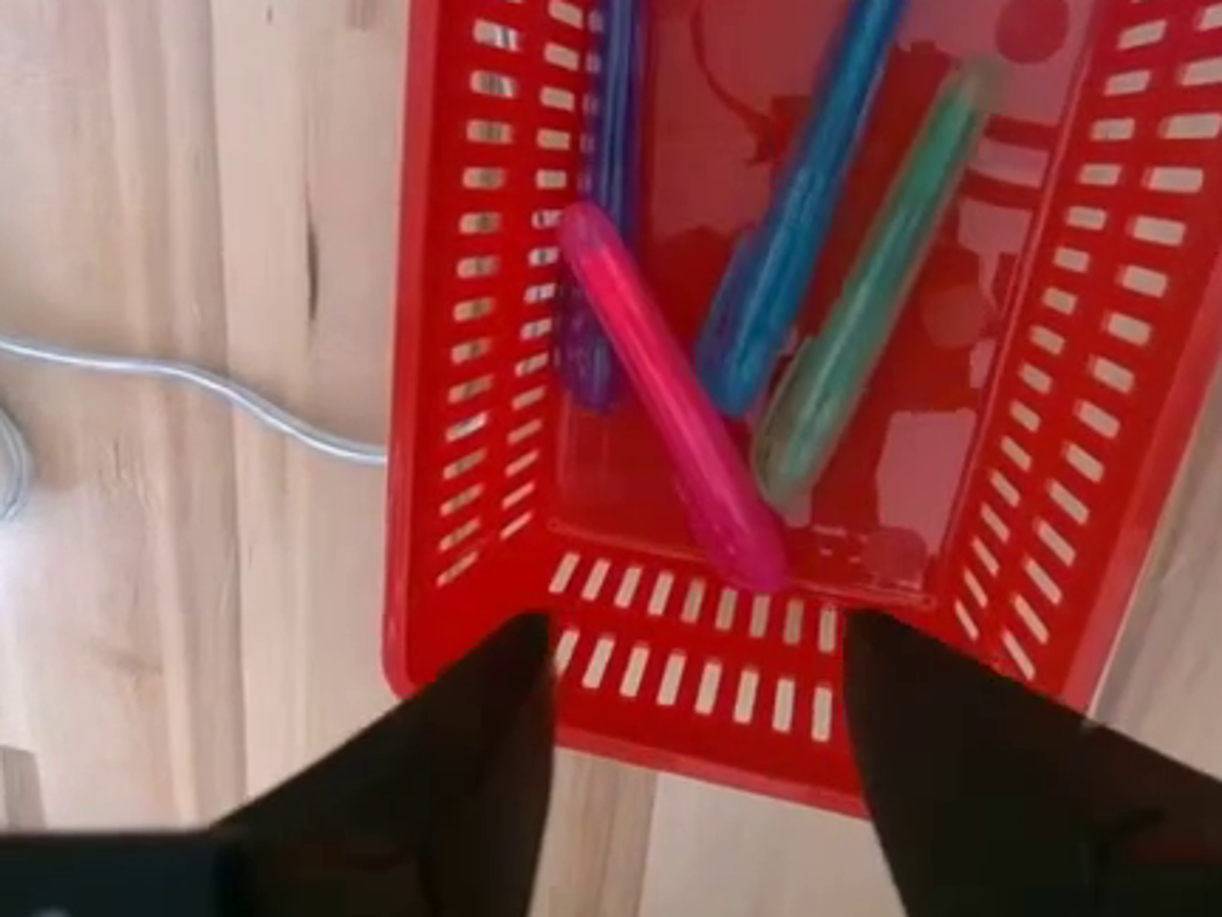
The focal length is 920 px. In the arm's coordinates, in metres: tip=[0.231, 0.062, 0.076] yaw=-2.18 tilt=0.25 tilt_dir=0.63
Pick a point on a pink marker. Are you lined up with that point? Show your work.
Pink marker: at (668, 397)
Going straight down, the gripper lands at: (771, 484)
Gap right in the picture ≈ -0.019 m
Gap up in the picture ≈ 0.020 m
Picture right, in the arm's axes = (cos(yaw), sin(yaw)) = (cos(-2.18), sin(-2.18)) = (-0.572, -0.820)
Picture up, in the arm's axes = (-sin(yaw), cos(yaw)) = (0.820, -0.572)
Move = gap right · picture right + gap up · picture up = -0.019 · (-0.572, -0.820) + 0.020 · (0.820, -0.572) = (0.027, 0.004) m
New position = tip + move = (0.231, 0.062) + (0.027, 0.004) = (0.258, 0.066) m
Length of the move = √(0.027² + 0.004²) = 0.027 m
Lined up (within 0.02 m)? 0.027 ≥ 0.02, so no
